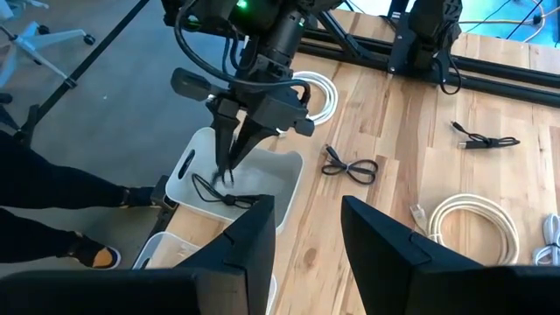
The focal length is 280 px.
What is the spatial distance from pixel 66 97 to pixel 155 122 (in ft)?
2.214

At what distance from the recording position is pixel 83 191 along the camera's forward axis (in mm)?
1078

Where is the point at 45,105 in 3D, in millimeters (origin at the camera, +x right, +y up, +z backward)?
(-1508, 330, -1761)

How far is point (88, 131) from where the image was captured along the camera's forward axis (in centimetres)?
165.5

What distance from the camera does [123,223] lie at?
1385mm

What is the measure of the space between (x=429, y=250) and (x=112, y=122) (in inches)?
76.60

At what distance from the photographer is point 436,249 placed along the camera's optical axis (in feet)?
0.212

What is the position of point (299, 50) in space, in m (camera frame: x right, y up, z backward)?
(0.035, 0.262, -0.690)

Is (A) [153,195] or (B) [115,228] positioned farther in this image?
(B) [115,228]

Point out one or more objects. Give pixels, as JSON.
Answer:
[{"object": "cable", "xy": [231, 199]}]

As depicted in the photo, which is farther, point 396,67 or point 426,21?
point 396,67

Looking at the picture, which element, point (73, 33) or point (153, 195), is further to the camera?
point (73, 33)

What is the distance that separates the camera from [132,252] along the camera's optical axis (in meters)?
1.316

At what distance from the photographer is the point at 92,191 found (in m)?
1.120

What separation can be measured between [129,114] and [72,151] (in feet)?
1.221

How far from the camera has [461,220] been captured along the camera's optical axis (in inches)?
19.08

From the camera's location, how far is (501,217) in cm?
46.5

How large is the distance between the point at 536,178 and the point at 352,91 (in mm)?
380
